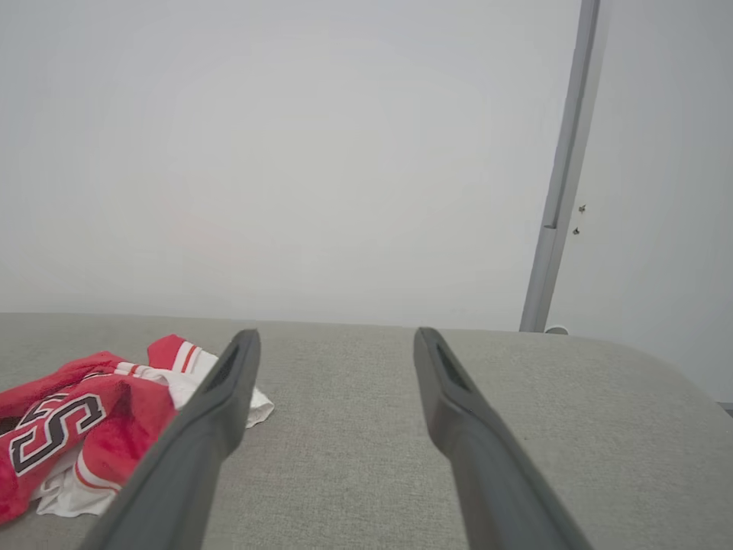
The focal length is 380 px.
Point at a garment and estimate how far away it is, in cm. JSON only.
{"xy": [52, 440], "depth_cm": 24.1}
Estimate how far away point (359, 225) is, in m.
0.622
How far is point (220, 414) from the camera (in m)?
0.084
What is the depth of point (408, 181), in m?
0.590
